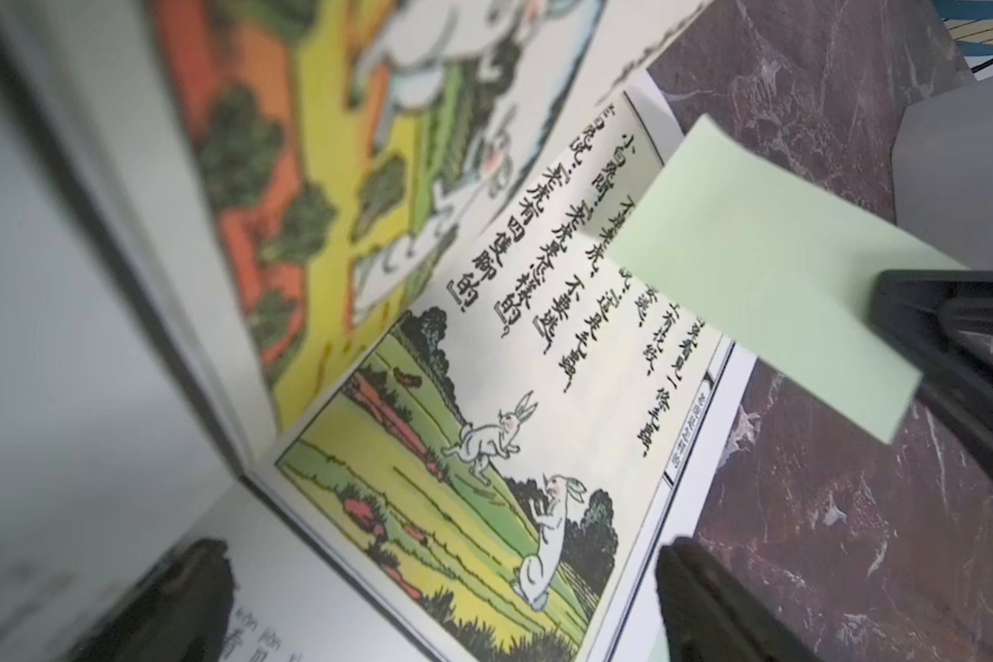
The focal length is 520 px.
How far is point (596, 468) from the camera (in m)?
0.161
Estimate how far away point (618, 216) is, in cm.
17.8
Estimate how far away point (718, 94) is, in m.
0.228
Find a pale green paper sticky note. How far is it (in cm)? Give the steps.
Pixel: (735, 237)
Edges: (748, 347), (844, 201)
Size in the image = √((844 - 748)² + (347 - 201)²) = 175 px
Physical size ≈ 5.3 cm
Distance from the camera = focal length × physical size / size in the image = 520 × 5.3 / 175 = 15.7 cm
